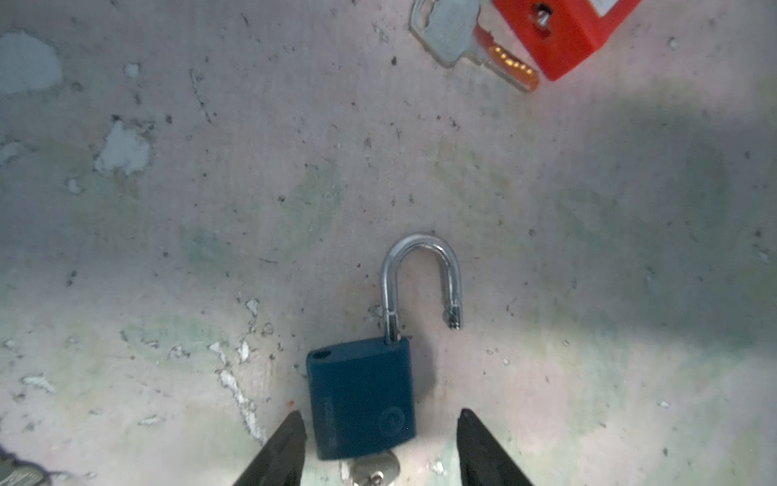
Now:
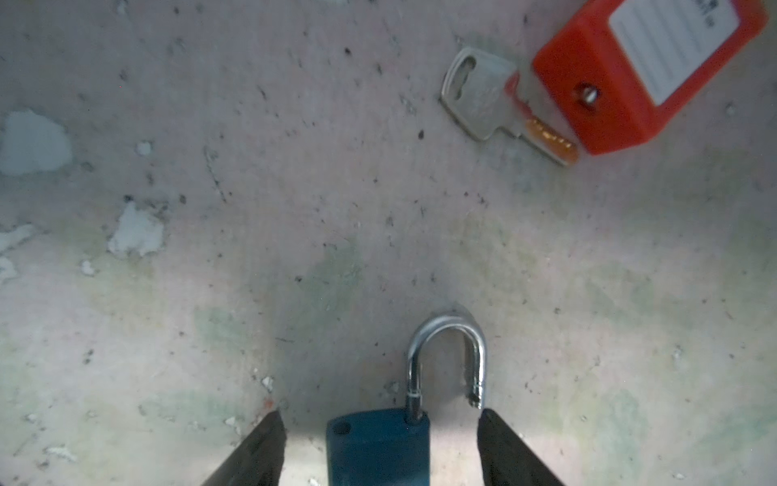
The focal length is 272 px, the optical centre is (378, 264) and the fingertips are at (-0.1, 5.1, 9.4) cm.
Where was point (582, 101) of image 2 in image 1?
[537, 24]
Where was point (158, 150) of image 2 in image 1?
[146, 72]
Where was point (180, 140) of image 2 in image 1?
[167, 63]
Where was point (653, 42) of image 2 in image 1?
out of view
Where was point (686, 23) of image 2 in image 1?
out of view
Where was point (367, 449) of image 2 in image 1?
[347, 366]
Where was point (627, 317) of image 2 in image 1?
[599, 239]
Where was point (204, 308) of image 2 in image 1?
[189, 228]
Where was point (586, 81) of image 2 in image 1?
[540, 2]
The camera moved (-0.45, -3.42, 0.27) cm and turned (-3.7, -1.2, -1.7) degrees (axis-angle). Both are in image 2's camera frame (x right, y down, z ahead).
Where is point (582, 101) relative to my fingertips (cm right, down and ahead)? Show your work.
Same point in image 1: (537, 24)
Lens distortion: small, but non-square pixels can throw off triangulation
Depth by eye ≈ 8.6 cm
Right of the camera ≈ 6.4 cm
Down from the camera ≈ -4.8 cm
From the fingertips = (right, down, depth) − fingertips = (6.4, -4.8, 8.6) − (-0.1, 5.1, 9.4) = (6.5, -9.9, -0.8) cm
Between the fingers? no
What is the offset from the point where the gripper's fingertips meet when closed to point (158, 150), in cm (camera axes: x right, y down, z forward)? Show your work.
Same point in image 1: (146, 72)
Lens distortion: small
With the camera's turn undone = (146, 72) rotated by (3.7, 1.2, 1.7) degrees = (151, 41)
Shift in y = 41 − 150 = -109 px
Pixels from centre = 41 − 264 = -223 px
Depth = (focal length × move down − pixels from centre × move ahead) / shift = (272 × (-3.42) − (-223) × 0.27) / (-109) = (-930.24 − (-60.21)) / (-109) = -870.03 / (-109) = 8.0 cm
Right of the camera ≈ -6.4 cm
Down from the camera ≈ -3.2 cm
From the fingertips = (right, down, depth) − fingertips = (-6.4, -3.2, 8.0) − (-0.1, 5.1, 9.4) = (-6.3, -8.3, -1.4) cm
Between the fingers? no
